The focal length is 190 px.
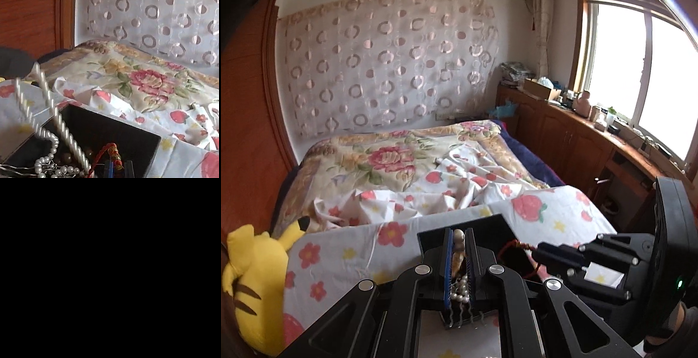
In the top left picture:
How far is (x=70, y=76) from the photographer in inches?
36.47

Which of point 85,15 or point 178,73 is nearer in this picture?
point 178,73

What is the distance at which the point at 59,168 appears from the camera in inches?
7.41

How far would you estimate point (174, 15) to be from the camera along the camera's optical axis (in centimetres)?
174.1

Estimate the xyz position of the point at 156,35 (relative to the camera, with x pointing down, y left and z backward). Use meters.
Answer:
(-0.569, -0.480, -1.918)

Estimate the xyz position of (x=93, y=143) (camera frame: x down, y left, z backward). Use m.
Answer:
(0.070, 0.021, -0.242)

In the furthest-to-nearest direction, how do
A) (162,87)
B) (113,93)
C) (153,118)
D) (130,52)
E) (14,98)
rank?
(130,52)
(162,87)
(113,93)
(153,118)
(14,98)

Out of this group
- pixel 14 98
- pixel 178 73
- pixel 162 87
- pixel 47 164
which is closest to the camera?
pixel 47 164

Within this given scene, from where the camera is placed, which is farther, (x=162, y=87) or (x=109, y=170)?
(x=162, y=87)

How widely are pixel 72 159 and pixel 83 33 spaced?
2.21 metres

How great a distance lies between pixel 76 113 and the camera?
0.24 metres

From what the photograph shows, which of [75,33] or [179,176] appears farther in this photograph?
[75,33]

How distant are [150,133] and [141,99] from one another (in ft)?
2.17

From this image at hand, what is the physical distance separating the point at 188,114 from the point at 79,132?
0.65 metres

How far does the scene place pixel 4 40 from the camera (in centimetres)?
87.7

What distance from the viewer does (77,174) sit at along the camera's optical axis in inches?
7.51

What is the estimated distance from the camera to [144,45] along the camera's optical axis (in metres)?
2.02

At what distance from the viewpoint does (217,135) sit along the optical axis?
652mm

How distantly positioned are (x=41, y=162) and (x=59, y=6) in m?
1.20

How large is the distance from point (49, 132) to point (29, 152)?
32mm

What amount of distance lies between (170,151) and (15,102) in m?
0.29

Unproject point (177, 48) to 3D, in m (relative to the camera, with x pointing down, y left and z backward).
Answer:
(-0.438, -0.689, -1.879)

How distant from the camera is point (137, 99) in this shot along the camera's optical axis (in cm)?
85.2
